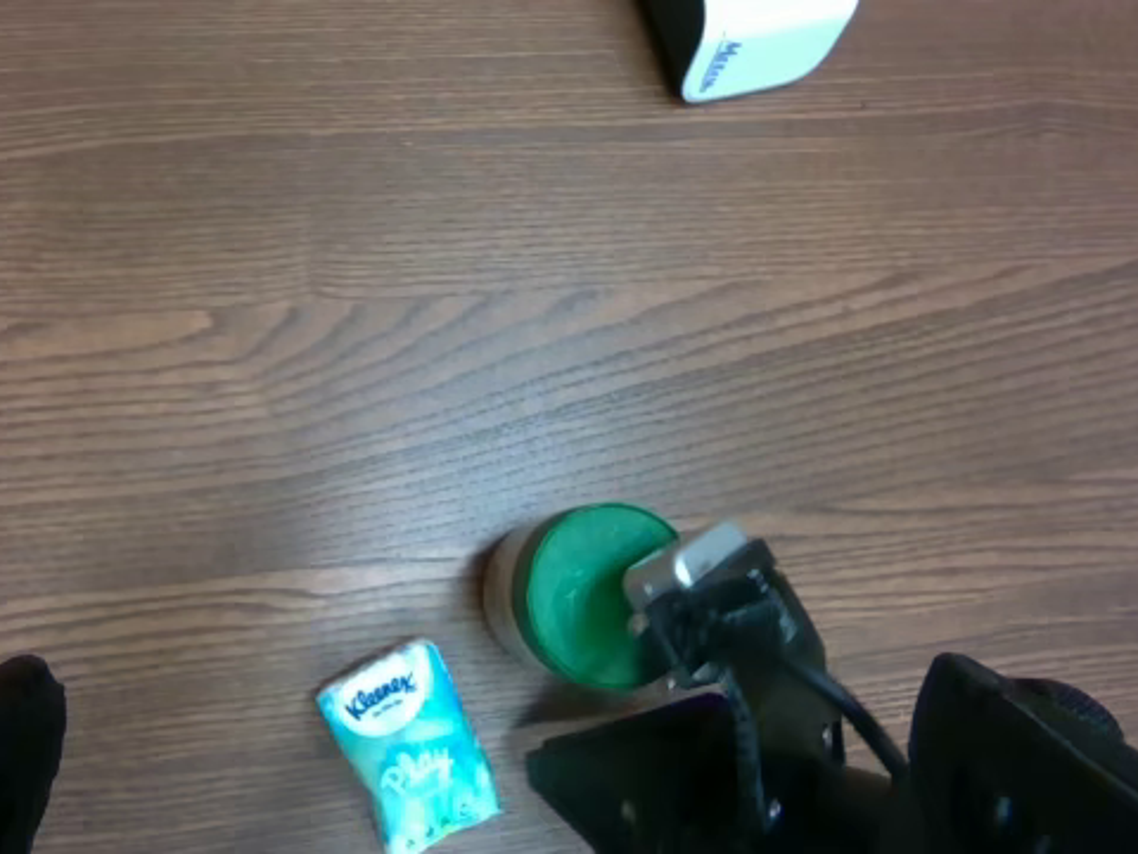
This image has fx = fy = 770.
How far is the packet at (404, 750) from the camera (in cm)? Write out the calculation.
Actual span ~ 4.6 cm
Endpoints: (358, 773), (468, 721)
Span in the image = sqrt((468 - 358)**2 + (773 - 721)**2) = 122 px
Distance from the camera = focal length * actual span / span in the image = 770 * 4.6 / 122 = 29.0 cm
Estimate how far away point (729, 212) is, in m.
0.407
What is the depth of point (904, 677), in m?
0.371
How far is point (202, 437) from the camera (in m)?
0.344
